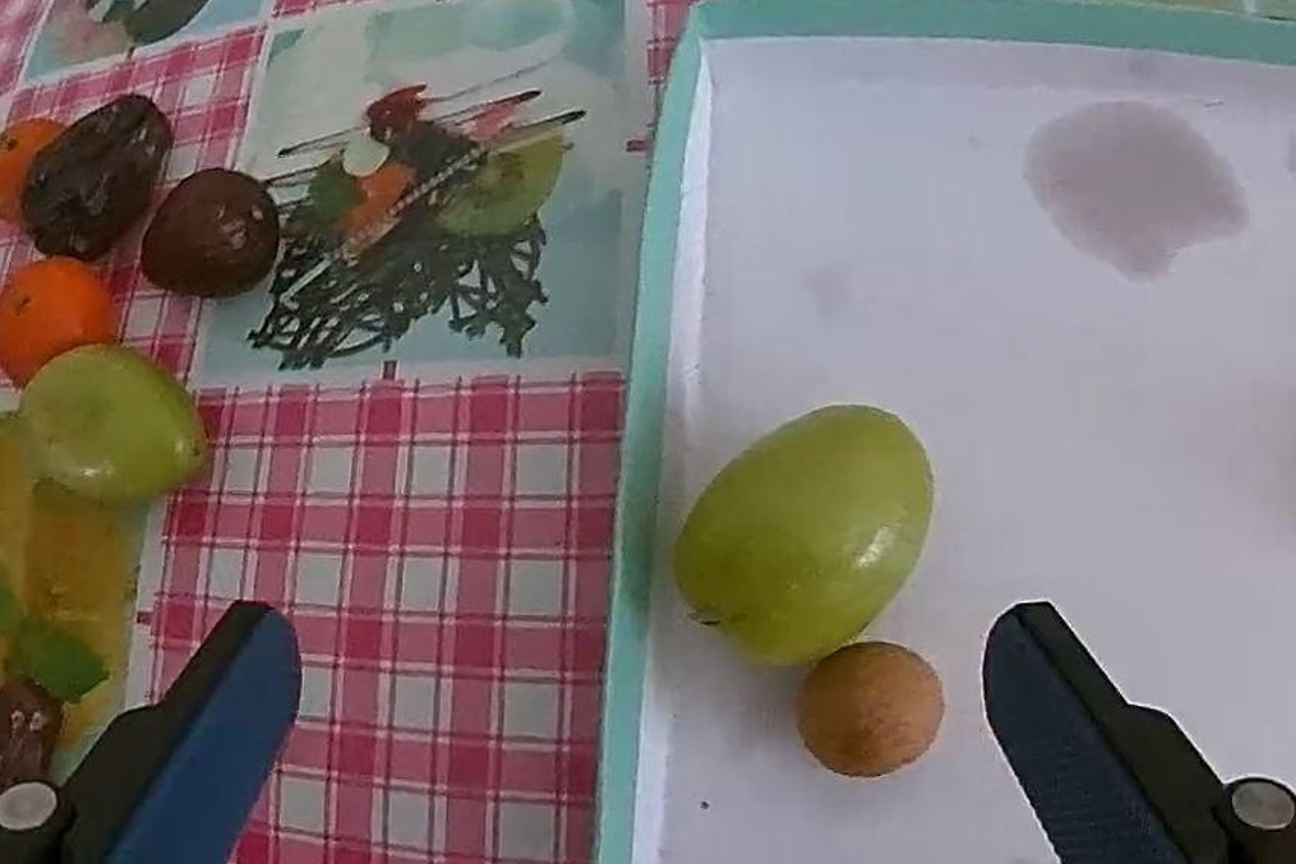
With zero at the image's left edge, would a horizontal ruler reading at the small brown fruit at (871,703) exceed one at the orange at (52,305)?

yes

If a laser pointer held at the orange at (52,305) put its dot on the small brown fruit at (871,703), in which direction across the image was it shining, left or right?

right

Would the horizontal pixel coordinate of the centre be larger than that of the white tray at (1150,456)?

no

